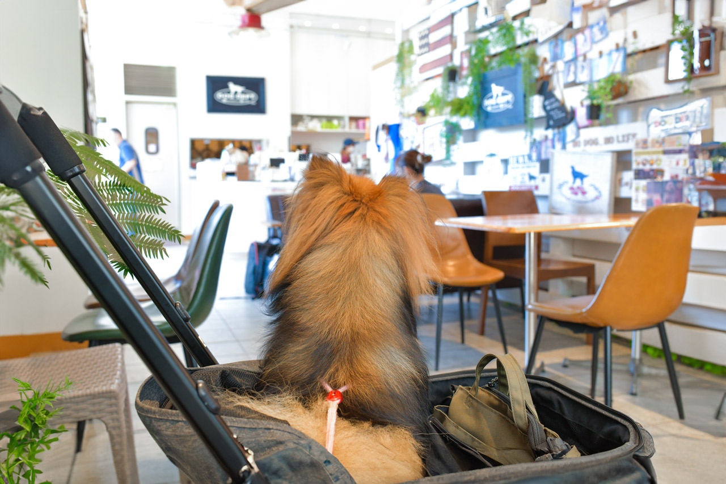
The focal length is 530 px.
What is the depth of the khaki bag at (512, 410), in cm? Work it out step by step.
Opposite edges: (487, 353), (559, 458)
Actual size: about 22.2 cm
Apparent size = sqrt((559 - 487)^2 + (458 - 353)^2) = 127 px
Depth = focal length * actual size / apparent size = 530 * 22.2 / 127 = 92.6 cm
